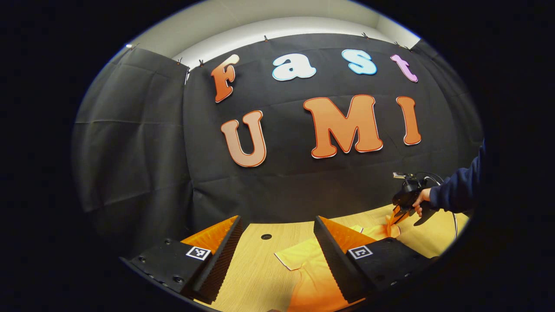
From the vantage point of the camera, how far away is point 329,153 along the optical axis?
63.2 centimetres

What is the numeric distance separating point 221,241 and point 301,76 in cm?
86.7

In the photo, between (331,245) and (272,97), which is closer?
(331,245)

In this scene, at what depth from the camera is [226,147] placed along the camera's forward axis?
822 millimetres

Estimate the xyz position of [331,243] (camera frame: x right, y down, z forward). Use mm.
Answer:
(41, 74, 81)

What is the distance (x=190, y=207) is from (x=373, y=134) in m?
1.245

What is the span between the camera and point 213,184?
841mm

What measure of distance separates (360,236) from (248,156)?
2.389 ft

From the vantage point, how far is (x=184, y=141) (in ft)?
2.875

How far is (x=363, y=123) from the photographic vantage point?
0.579 m

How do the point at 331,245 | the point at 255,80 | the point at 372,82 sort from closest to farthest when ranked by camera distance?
the point at 331,245, the point at 372,82, the point at 255,80

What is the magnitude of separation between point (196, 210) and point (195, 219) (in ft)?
0.277

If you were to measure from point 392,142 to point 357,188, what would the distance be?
35.0cm

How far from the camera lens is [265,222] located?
2.507ft

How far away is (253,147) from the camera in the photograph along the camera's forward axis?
2.499 feet

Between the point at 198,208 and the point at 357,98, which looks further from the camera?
the point at 198,208

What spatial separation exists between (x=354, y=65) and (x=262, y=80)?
1.972 feet

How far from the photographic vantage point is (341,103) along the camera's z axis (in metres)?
0.600

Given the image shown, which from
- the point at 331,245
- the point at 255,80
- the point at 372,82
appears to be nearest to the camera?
the point at 331,245

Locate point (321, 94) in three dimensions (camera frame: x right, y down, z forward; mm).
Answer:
(228, -378, 633)

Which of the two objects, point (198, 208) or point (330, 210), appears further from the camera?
point (198, 208)

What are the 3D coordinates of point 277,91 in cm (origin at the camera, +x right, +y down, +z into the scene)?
(0.0, -42.8, 70.4)

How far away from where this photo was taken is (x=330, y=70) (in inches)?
23.82
